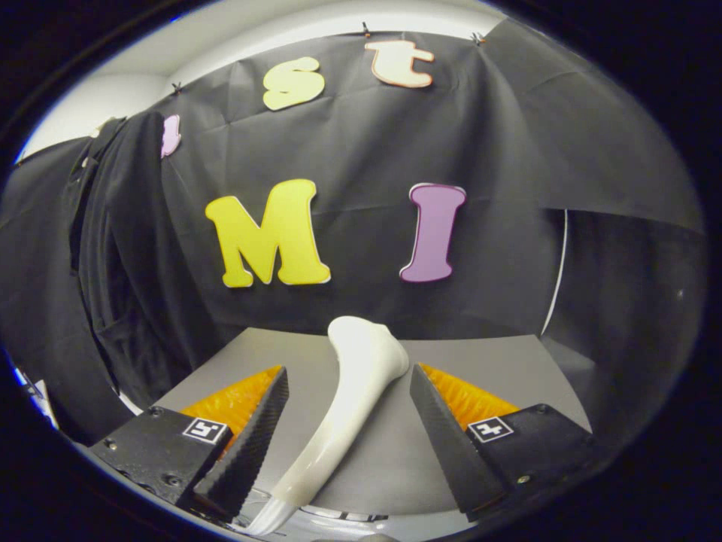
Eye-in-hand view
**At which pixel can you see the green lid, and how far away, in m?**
Not visible.

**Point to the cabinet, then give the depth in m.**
No cabinet in this image.

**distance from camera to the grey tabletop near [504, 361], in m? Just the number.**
0.283

